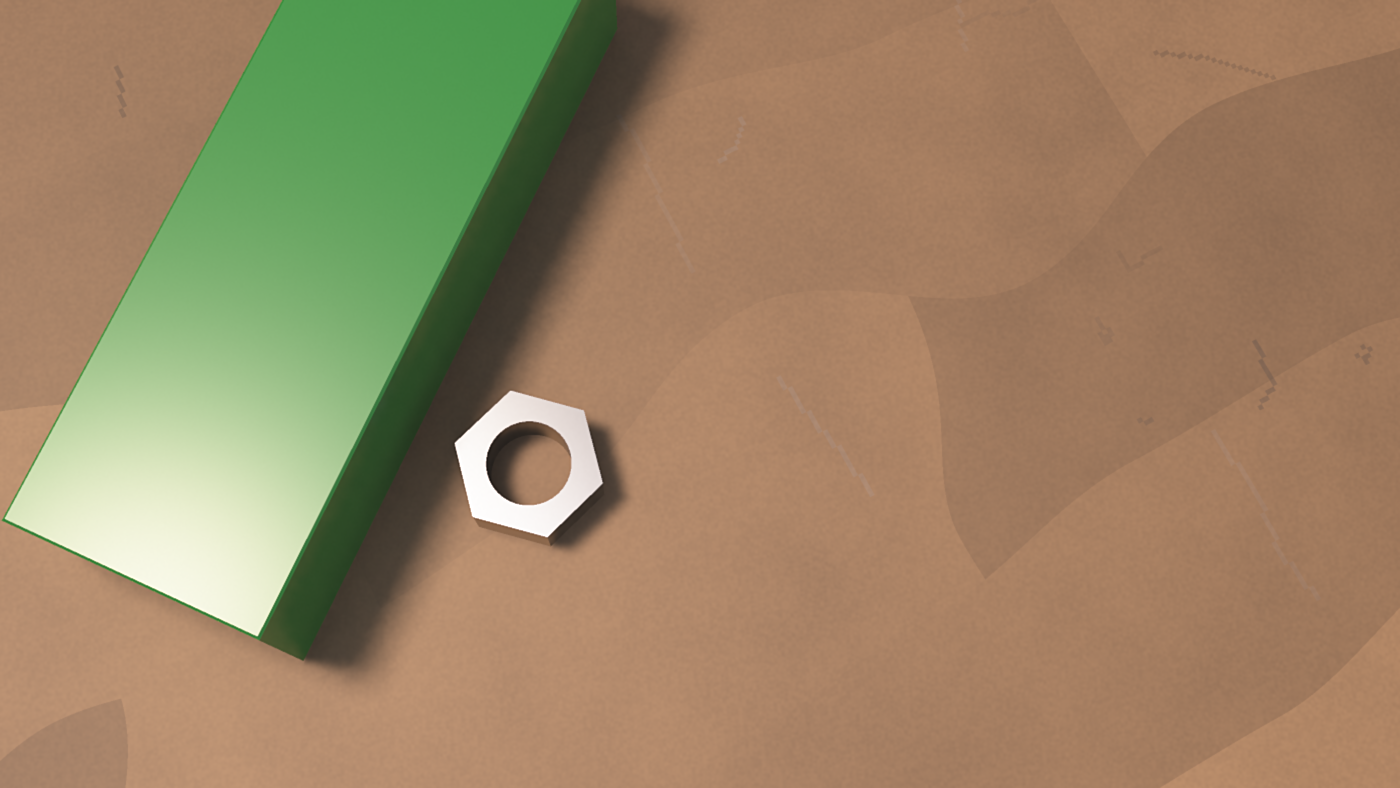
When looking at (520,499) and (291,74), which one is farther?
(520,499)

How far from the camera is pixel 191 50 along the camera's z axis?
1.007 ft

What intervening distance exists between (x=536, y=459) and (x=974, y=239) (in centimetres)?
7.6

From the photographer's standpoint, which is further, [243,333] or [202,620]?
[202,620]

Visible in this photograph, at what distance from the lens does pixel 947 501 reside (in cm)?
29.4

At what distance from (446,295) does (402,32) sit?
0.122ft

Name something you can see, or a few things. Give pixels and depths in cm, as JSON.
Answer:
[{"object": "nut", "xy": [514, 425], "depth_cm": 28.6}]

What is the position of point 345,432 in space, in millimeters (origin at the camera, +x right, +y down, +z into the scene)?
(-47, 5, 260)

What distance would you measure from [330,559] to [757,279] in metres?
0.078

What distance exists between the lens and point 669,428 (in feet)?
0.970

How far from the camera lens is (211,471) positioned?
25.9 cm

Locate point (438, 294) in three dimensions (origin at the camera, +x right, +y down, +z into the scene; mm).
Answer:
(-36, -14, 268)

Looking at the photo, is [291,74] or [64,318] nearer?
[291,74]

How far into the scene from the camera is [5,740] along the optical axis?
284 millimetres

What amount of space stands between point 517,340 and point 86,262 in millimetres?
67

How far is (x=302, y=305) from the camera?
26.4 cm

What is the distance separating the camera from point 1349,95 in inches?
12.19

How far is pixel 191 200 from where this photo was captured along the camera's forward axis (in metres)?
0.267
